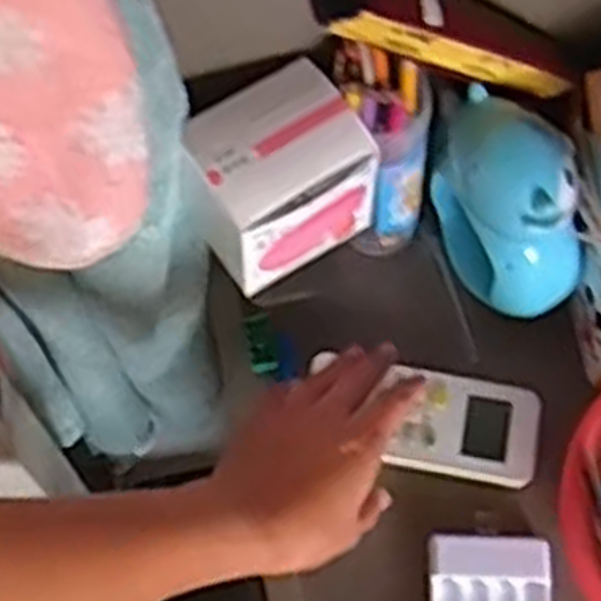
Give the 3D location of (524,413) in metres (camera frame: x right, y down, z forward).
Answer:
(0.123, 0.062, 0.633)

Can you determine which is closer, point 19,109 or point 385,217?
point 19,109

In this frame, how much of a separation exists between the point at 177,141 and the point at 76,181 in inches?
3.48

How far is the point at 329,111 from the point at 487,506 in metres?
0.239

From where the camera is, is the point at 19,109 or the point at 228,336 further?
the point at 228,336

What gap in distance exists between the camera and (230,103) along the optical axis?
548mm

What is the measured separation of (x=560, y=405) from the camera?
0.656 metres

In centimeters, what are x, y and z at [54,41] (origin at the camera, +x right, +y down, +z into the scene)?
(-8.3, -8.7, 37.8)

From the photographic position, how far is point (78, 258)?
493mm

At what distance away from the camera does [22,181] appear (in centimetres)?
45.8

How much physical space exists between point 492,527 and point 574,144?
0.681 ft

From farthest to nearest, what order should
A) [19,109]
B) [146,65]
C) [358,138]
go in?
[358,138], [146,65], [19,109]

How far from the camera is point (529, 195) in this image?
1.812 ft

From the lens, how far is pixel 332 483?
0.528 m

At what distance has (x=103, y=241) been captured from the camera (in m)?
0.487

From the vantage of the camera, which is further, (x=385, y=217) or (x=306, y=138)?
(x=385, y=217)

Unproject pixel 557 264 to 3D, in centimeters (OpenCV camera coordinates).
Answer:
(13.5, -1.9, 60.4)

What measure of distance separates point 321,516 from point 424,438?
126 mm

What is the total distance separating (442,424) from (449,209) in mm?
121

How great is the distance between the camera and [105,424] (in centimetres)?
76.6

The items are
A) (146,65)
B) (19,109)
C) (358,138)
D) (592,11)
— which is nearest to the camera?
(19,109)

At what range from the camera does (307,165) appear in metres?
0.530

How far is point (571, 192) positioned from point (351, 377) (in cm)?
14.5
